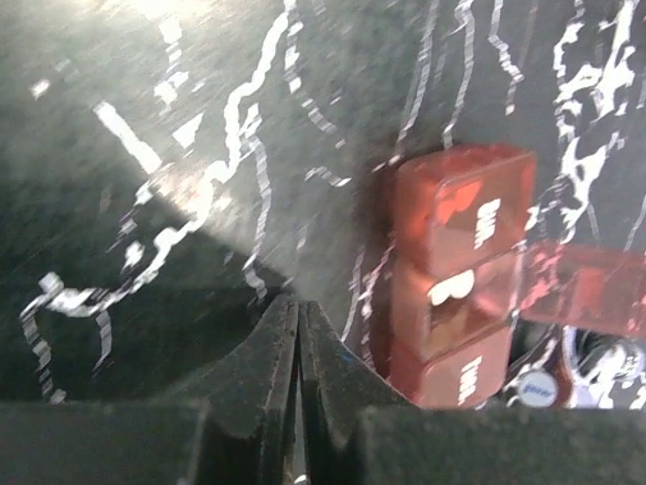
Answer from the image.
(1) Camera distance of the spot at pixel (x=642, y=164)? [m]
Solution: 0.238 m.
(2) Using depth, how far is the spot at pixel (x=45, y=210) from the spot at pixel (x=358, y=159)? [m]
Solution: 0.077 m.
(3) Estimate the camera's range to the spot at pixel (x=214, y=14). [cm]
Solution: 11.1 cm.
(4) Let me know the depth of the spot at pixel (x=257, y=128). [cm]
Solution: 12.6 cm.
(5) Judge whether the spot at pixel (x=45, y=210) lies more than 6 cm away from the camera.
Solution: Yes.
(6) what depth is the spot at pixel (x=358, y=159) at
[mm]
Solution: 147 mm.
